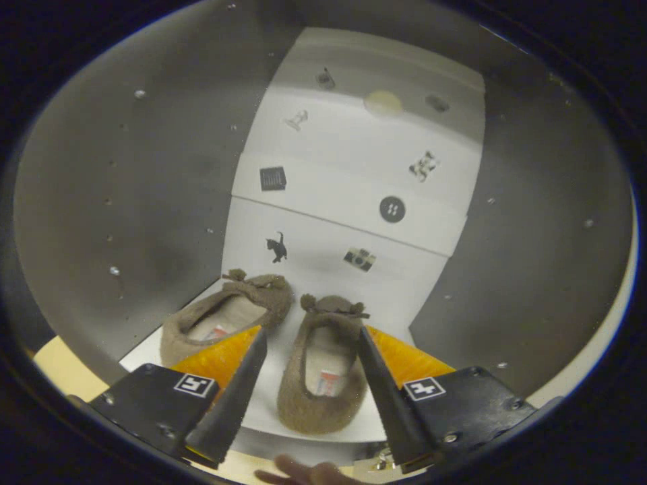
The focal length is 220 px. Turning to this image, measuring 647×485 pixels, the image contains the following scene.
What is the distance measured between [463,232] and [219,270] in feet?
1.300

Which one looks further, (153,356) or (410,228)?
(410,228)

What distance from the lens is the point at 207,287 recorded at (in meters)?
0.320

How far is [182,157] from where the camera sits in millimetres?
172

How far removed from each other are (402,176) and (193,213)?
0.908 feet

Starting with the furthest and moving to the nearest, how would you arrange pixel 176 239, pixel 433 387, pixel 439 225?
1. pixel 439 225
2. pixel 176 239
3. pixel 433 387

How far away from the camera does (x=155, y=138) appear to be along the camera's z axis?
0.124 m

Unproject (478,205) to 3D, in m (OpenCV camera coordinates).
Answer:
(0.219, -0.062, 0.251)

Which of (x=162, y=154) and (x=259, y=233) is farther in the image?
(x=259, y=233)

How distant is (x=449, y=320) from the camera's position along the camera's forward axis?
0.238 meters

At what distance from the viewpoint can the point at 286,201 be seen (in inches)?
11.96

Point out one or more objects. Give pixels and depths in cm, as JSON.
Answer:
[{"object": "white shelf", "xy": [144, 356], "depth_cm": 14.2}, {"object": "white back panel", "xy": [347, 175], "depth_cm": 28.9}]

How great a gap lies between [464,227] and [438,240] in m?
0.047

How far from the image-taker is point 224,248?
1.112 feet

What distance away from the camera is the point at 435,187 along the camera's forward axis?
0.917 feet

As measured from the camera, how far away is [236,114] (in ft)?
0.738

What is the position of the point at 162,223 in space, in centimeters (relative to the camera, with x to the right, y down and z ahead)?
(-16.0, -2.3, 17.7)

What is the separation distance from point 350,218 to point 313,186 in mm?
72
